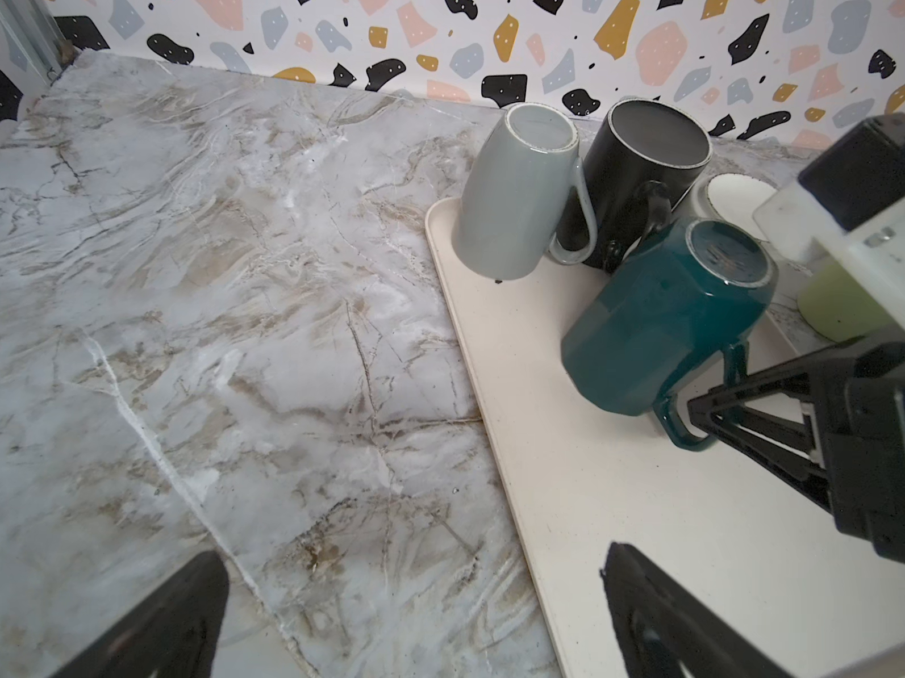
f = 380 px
Does the handle at column 730, row 361 lie on the left-hand or right-hand side of the gripper?

right

